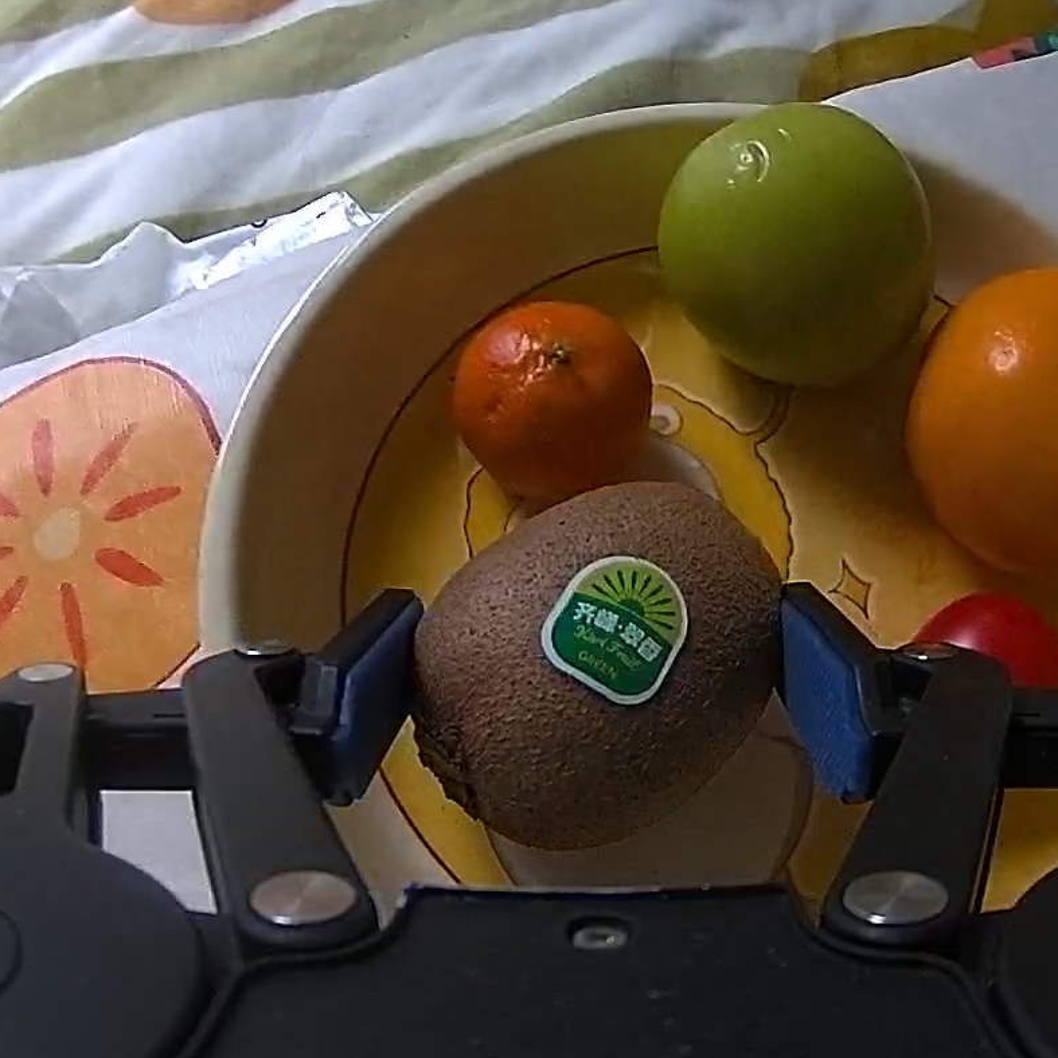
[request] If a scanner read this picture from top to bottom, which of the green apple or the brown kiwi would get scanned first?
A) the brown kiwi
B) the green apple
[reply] B
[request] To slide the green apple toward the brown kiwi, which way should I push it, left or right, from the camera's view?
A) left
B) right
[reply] A
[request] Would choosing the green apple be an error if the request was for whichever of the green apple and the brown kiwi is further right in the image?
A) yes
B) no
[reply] B
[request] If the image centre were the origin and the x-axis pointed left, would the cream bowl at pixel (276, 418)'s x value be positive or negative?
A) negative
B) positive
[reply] B
